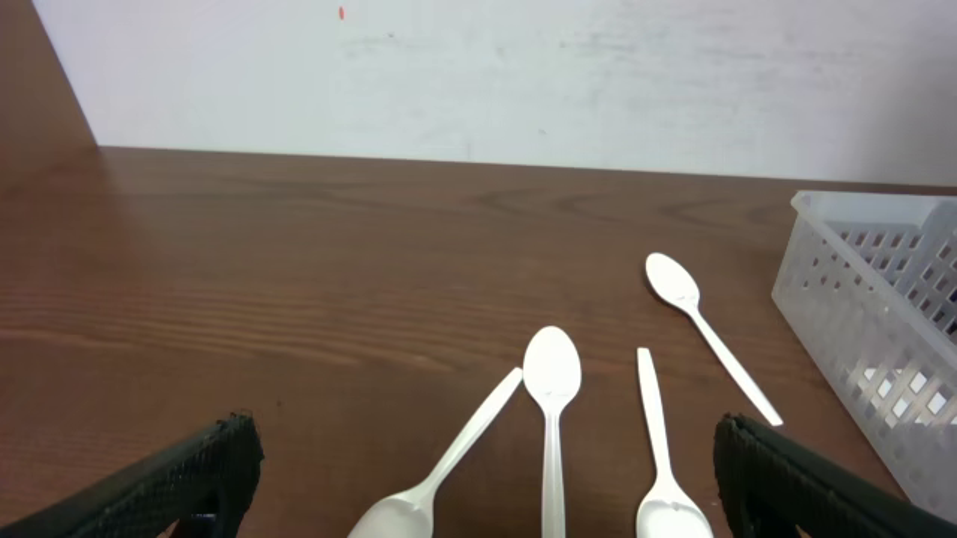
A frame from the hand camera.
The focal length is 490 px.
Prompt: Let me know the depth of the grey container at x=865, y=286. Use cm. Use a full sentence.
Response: In this image, the depth of the grey container at x=865, y=286 is roughly 27.8cm.

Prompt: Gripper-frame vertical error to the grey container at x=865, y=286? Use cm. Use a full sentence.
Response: The up/down offset of the grey container at x=865, y=286 from the tool axis, in the gripper frame, is 5.9cm down.

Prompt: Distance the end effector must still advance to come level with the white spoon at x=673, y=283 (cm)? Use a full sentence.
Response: The white spoon at x=673, y=283 lies ahead of the gripper tips, along the gripper axis, by 27.9cm.

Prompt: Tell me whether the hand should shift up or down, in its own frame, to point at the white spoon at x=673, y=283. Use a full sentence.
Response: For pointing at the white spoon at x=673, y=283, the required vertical shift in the gripper's own frame is down.

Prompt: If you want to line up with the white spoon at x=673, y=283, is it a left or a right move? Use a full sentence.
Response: The white spoon at x=673, y=283 lies to the gripper's right.

